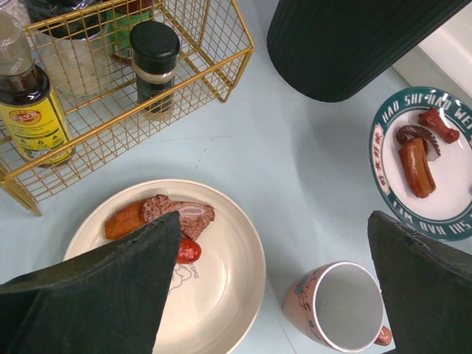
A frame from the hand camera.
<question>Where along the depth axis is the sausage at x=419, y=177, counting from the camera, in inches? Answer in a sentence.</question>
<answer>Relative to the camera, the sausage at x=419, y=177 sits at a depth of 15 in.</answer>
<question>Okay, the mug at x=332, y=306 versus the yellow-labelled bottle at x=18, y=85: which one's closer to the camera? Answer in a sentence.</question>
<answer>Between the mug at x=332, y=306 and the yellow-labelled bottle at x=18, y=85, the one closer to the camera is the yellow-labelled bottle.</answer>
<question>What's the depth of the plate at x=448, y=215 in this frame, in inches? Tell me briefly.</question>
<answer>The plate at x=448, y=215 sits 16 in from the camera.</answer>
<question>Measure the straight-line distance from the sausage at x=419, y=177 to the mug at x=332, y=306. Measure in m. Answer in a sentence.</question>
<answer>The estimated distance from the mug at x=332, y=306 to the sausage at x=419, y=177 is 0.18 m.</answer>
